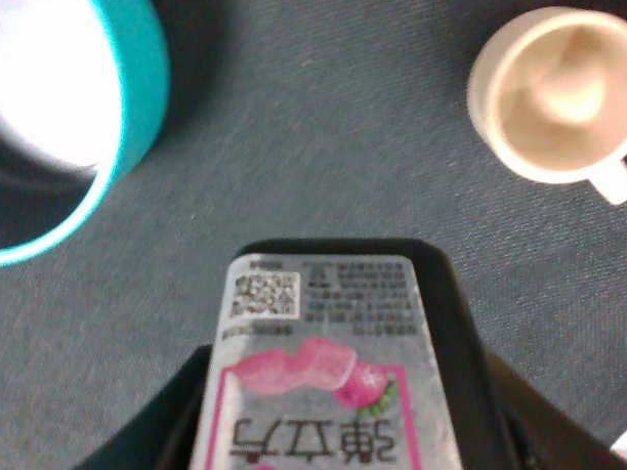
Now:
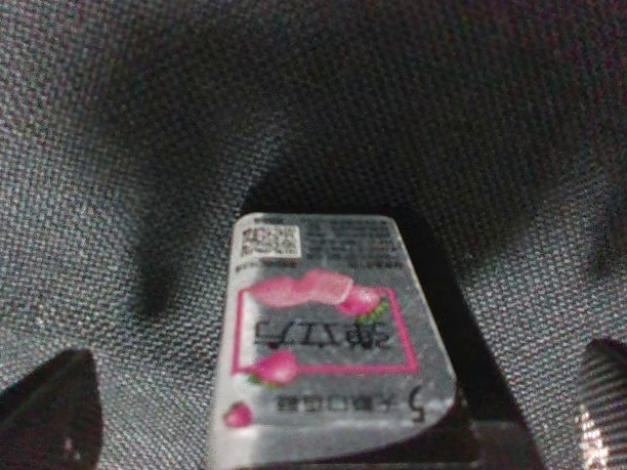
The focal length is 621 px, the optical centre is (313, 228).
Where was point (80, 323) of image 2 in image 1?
out of view
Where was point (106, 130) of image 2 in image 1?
out of view
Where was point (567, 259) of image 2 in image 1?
out of view
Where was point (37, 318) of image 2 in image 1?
out of view
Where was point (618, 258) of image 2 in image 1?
out of view
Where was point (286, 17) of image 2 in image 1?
out of view
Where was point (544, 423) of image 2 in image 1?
out of view
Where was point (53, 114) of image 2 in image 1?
out of view
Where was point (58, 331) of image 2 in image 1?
out of view
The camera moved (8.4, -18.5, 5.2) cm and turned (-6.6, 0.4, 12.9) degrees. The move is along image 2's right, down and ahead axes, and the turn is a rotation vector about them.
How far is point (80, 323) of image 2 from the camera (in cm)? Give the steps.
In image 1: out of view, so can't triangulate
Depth by eye ~ 14.2 cm
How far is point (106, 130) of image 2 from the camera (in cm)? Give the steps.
In image 1: out of view, so can't triangulate
Depth by eye ~ 12.2 cm
